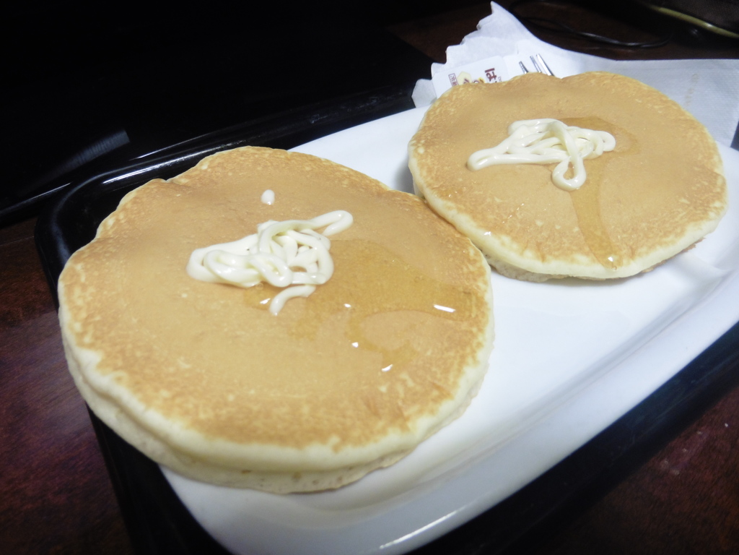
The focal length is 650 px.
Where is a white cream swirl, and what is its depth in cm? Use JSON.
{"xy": [275, 257], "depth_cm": 17.9}
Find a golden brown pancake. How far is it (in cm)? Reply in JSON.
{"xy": [283, 360], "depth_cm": 16.7}
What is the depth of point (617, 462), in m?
0.168
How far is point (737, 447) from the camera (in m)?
0.193
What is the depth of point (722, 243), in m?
0.236
